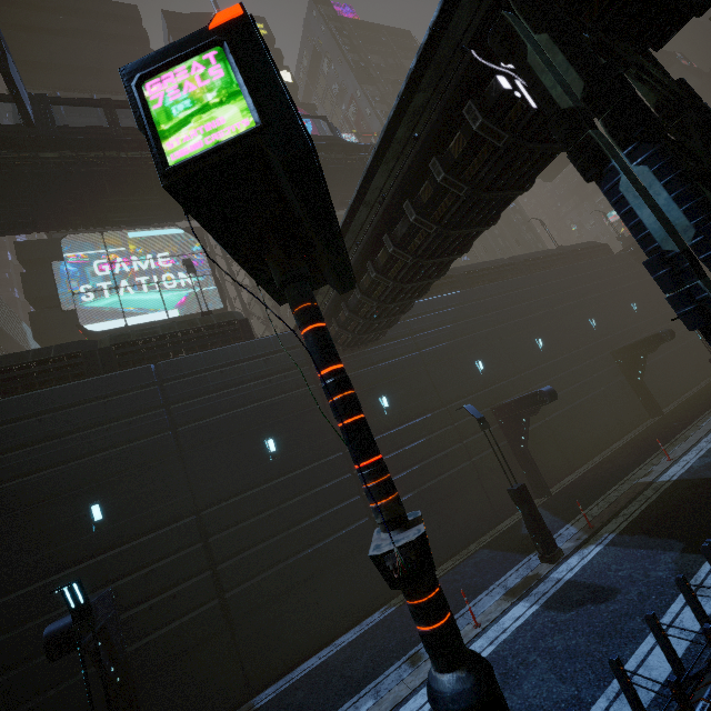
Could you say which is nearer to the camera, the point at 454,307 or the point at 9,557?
the point at 9,557

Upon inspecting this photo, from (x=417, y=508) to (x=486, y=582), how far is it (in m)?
3.96

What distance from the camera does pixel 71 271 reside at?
24.2 meters

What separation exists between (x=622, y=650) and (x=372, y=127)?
4959 centimetres

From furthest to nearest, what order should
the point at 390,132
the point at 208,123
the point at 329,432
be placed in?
the point at 329,432 → the point at 390,132 → the point at 208,123

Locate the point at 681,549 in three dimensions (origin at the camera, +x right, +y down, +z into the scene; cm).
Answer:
(876, 521, 955)

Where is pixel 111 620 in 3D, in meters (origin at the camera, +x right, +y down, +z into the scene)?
(-7.00, 7.60, 10.20)

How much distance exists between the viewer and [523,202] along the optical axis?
251 feet

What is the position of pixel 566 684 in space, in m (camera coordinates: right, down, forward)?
(4.19, 6.55, 7.07)

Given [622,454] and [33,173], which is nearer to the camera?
[33,173]

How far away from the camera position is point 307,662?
12031 mm

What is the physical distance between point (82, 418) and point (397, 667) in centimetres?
1278

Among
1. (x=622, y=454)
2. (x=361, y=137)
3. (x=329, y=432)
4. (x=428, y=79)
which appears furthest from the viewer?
(x=361, y=137)

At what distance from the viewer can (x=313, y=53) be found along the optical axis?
50.6 meters

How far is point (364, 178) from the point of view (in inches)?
371

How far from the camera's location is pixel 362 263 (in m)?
12.2

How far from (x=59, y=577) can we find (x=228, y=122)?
14218mm

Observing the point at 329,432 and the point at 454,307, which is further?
the point at 454,307

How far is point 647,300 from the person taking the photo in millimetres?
29359

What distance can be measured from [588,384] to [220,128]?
25614 millimetres

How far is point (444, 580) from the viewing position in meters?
13.6

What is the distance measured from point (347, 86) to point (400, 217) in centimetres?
4664

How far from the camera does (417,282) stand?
1218cm
